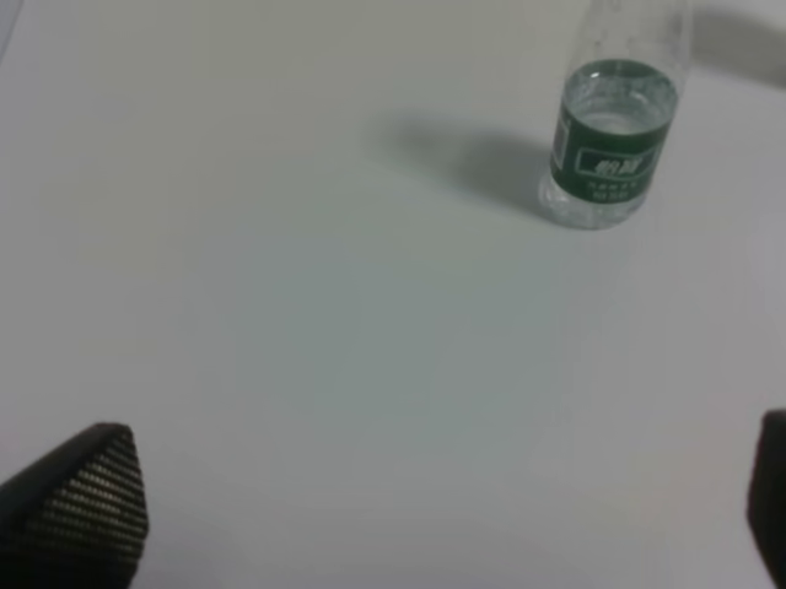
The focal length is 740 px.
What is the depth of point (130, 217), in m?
0.47
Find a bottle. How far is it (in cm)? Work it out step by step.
Location: (631, 55)
Endpoints: (563, 95), (670, 124)
Size in the image = sqrt((670 - 563)**2 + (124 - 95)**2) = 111 px
Physical size ~ 5.8 cm
Distance = focal length * physical size / size in the image = 740 * 5.8 / 111 = 38.7 cm
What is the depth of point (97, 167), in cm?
49.6
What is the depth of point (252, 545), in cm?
35.5
